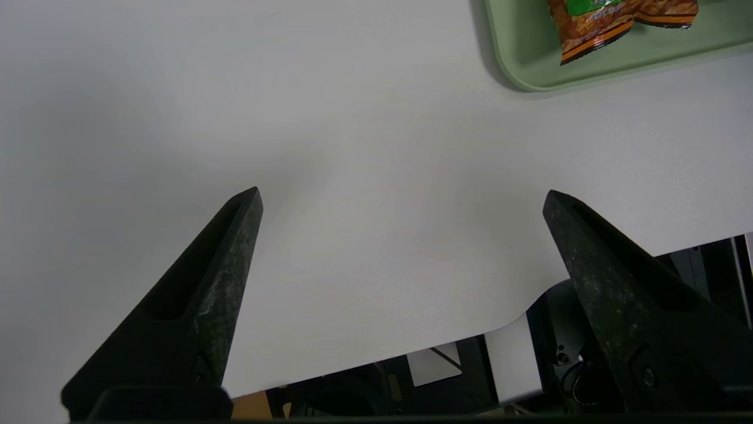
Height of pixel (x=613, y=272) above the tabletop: 19 centimeters
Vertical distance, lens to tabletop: 27 centimeters
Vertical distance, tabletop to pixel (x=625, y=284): 19 centimeters
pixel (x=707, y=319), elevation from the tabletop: 21 centimeters
